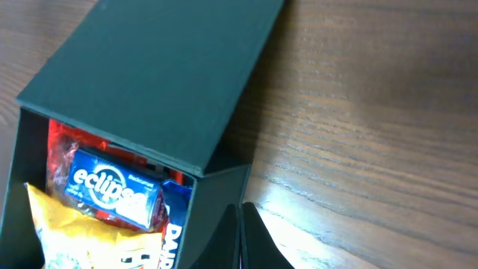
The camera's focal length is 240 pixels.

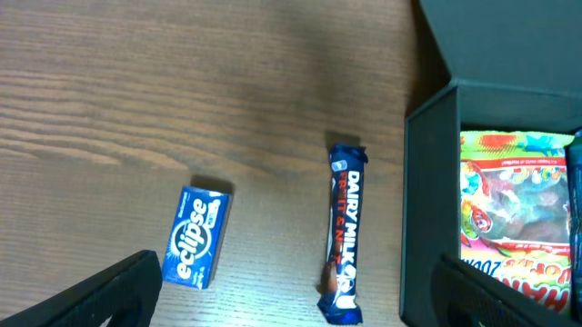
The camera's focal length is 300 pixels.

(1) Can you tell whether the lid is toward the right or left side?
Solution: right
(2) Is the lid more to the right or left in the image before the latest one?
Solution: left
